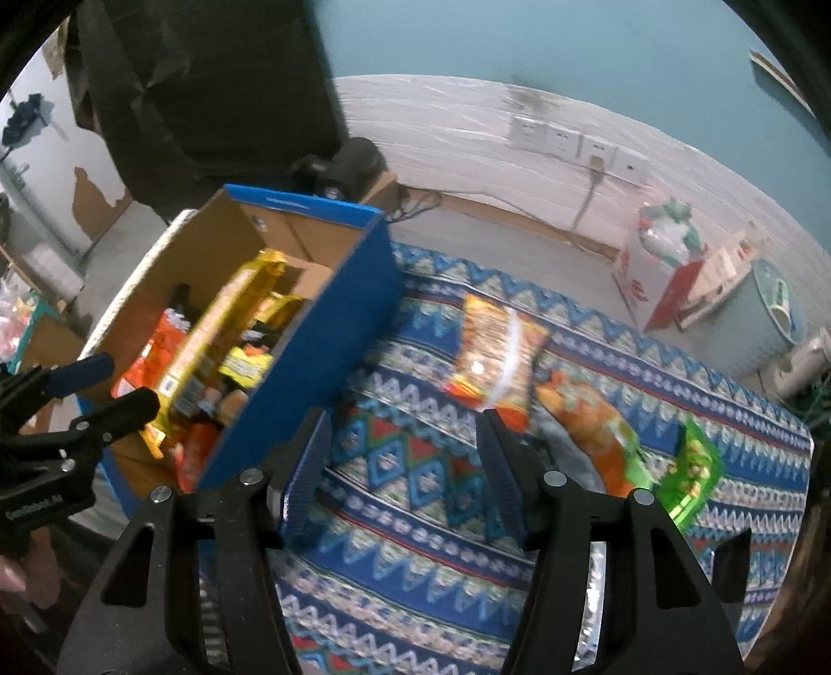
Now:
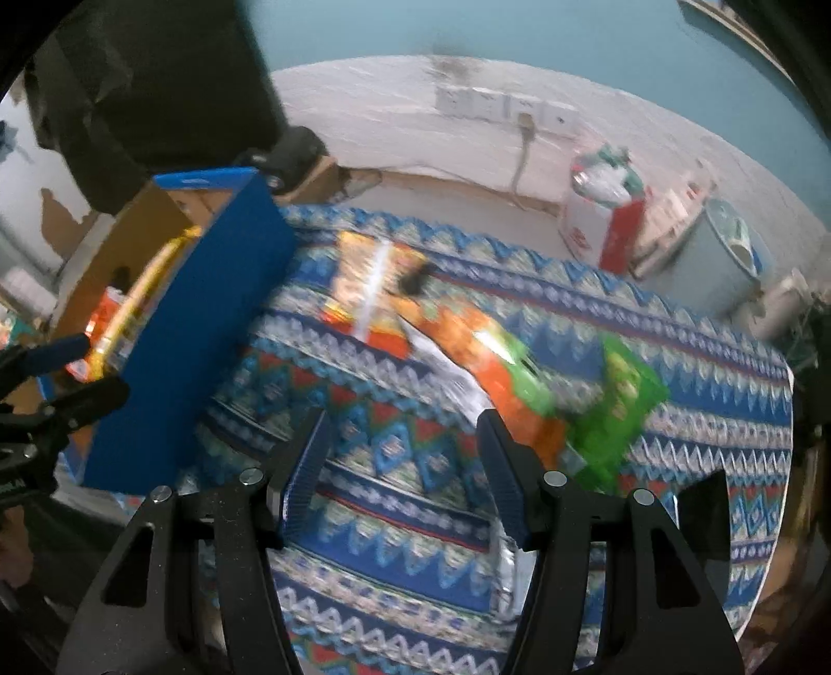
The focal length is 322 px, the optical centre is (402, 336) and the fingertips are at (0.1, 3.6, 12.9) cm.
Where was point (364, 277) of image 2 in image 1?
[499, 354]
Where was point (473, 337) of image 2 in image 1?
[601, 428]
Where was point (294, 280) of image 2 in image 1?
[406, 337]
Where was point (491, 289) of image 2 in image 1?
[597, 366]
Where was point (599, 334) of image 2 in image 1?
[677, 413]
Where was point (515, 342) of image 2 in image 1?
[631, 432]
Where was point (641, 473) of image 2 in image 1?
[690, 532]
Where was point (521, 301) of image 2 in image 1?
[621, 380]
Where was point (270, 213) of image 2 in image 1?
[386, 257]
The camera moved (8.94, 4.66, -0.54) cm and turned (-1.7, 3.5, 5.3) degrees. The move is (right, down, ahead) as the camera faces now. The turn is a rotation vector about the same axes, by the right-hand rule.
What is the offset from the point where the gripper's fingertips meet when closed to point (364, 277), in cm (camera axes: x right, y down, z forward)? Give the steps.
In image 1: (499, 354)
Lens distortion: small
Without the rotation = (499, 354) rotated by (1.7, -3.5, -5.3) degrees = (479, 336)
Shift in x = 479 - 364 = 115 px
Pixels from centre = 479 - 402 = 77 px
Depth = (focal length * move right - pixels from centre * move ahead) / shift = (322 * 8.94 - 77 * (-0.54)) / 115 = (2878.68 - (-41.58)) / 115 = 2920.26 / 115 = 25.4 cm
Right of the camera = (x - centre x) * depth / focal length = (364 - 402) * 25.4 / 322 = -3.0 cm
Down from the camera = (y - centre y) * depth / focal length = (277 - 336) * 25.4 / 322 = -4.7 cm
Offset = (right, down, depth) - fingertips = (-3.0, -4.7, 25.4) - (0.1, 3.6, 12.9) = (-3.1, -8.3, 12.5) cm
Between the fingers? no
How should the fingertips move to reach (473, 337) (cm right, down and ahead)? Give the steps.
In image 1: (601, 428)
Lens distortion: too large to triangulate
Estimated depth ≈ 20.7 cm
Right of the camera = (x - centre x) * depth / focal length = (473 - 402) * 20.7 / 322 = 4.6 cm
Down from the camera = (y - centre y) * depth / focal length = (337 - 336) * 20.7 / 322 = 0.1 cm
Offset = (right, down, depth) - fingertips = (4.6, 0.1, 20.7) - (0.1, 3.6, 12.9) = (4.5, -3.5, 7.8) cm
Between the fingers? no
